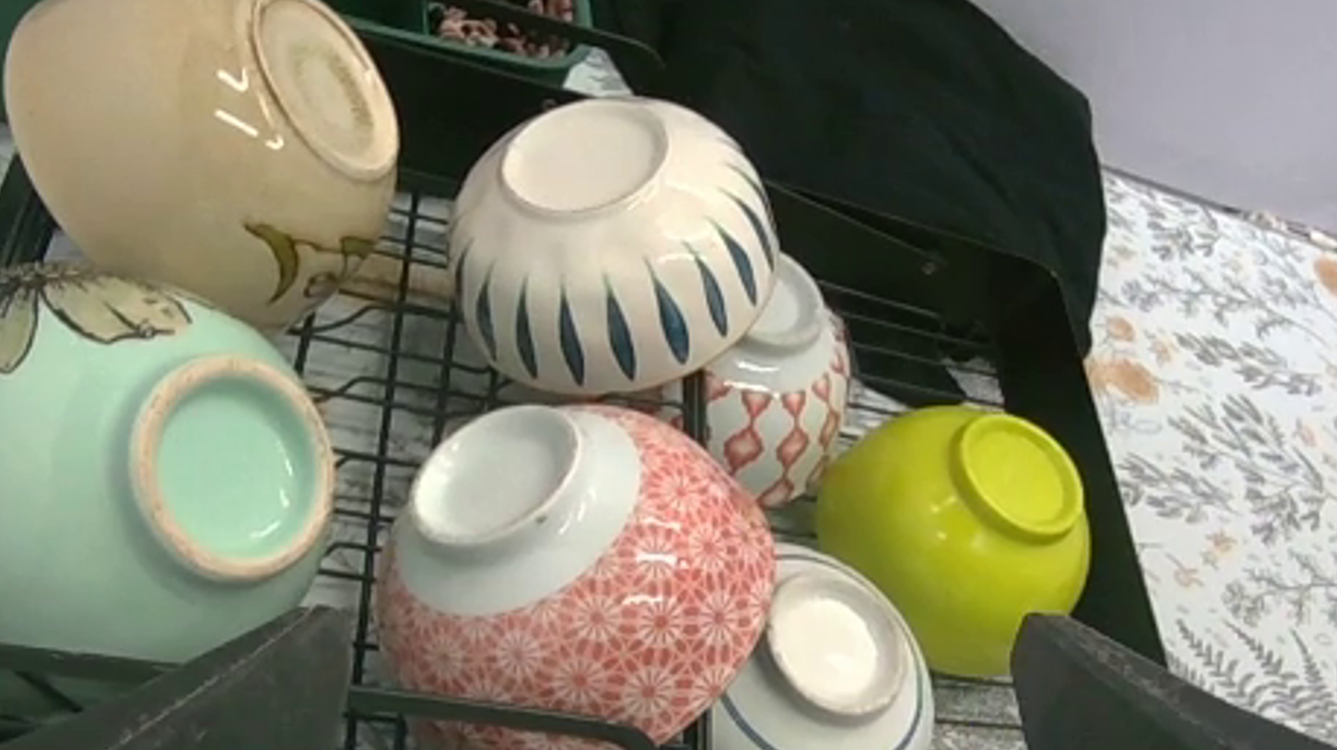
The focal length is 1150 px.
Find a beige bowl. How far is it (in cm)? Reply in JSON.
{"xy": [202, 115], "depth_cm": 29.7}
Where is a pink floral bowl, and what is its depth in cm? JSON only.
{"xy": [579, 567], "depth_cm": 27.6}
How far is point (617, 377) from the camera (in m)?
0.35
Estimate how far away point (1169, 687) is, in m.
0.11
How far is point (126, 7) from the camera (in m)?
0.31
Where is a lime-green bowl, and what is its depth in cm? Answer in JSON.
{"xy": [956, 503], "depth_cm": 40.7}
